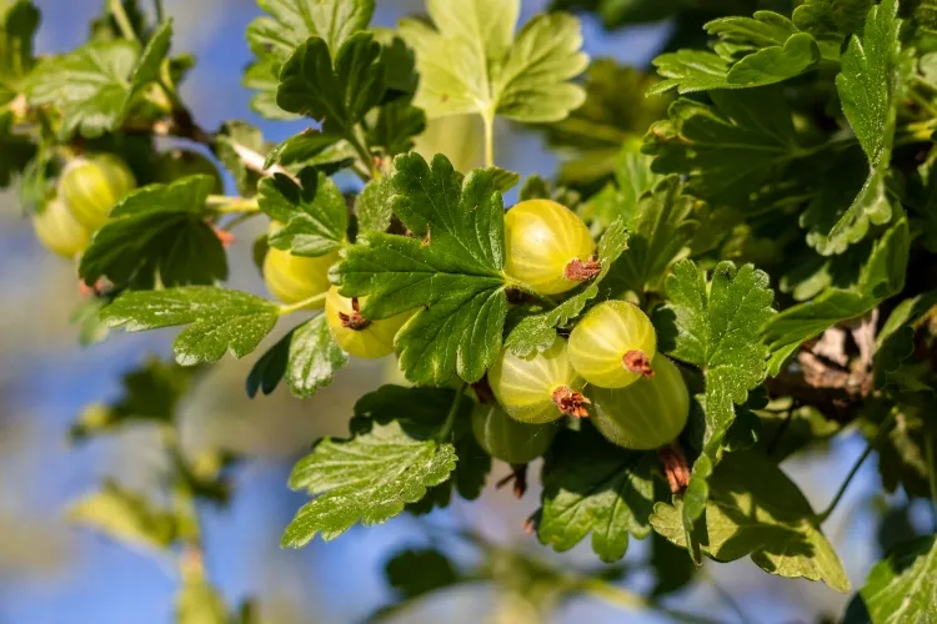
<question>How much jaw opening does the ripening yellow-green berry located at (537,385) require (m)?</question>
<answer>0.014 meters.</answer>
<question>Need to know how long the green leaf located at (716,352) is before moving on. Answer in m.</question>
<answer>0.048 meters.</answer>
